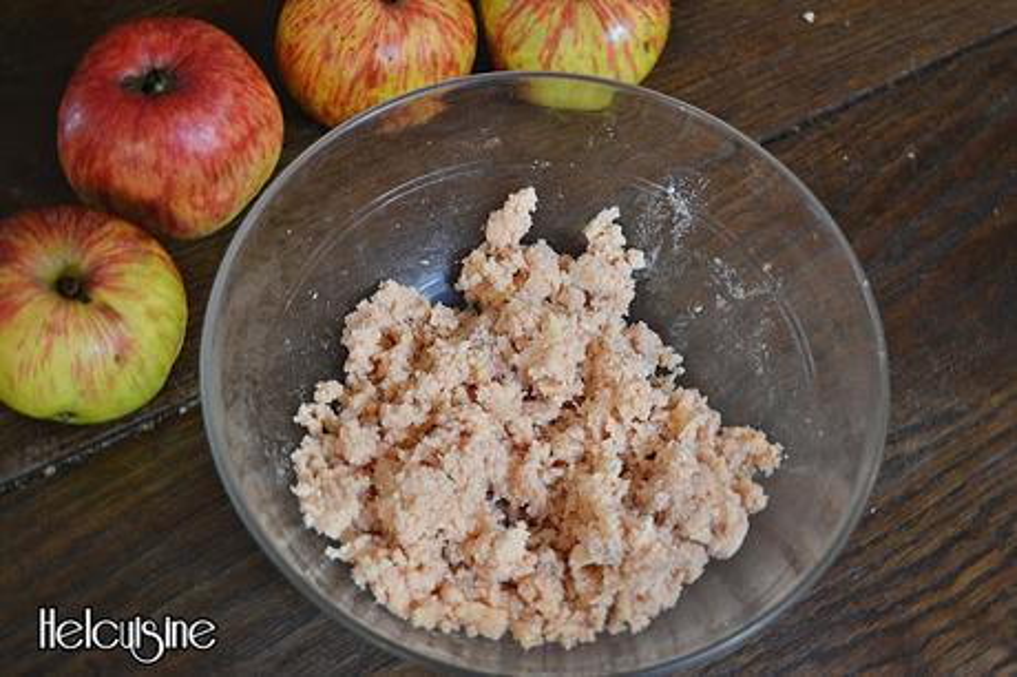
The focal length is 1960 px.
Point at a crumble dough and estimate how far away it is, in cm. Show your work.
Location: (522, 450)
Edge pixels: (306, 405), (761, 507)
Apparent size = √((761 − 306)² + (507 − 405)²) = 466 px
Actual size ≈ 15.2 cm
Distance from the camera = focal length × actual size ÷ apparent size = 1960 × 15.2 ÷ 466 = 63.9 cm
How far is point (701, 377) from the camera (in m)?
0.687
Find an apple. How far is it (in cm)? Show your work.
Location: (169, 127)
Edge pixels: (69, 85), (273, 169)
Apparent size = √((273 − 69)² + (169 − 85)²) = 221 px
Actual size ≈ 7.5 cm
Distance from the camera = focal length × actual size ÷ apparent size = 1960 × 7.5 ÷ 221 = 66.5 cm
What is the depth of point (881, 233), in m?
0.727
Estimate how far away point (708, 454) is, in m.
0.647
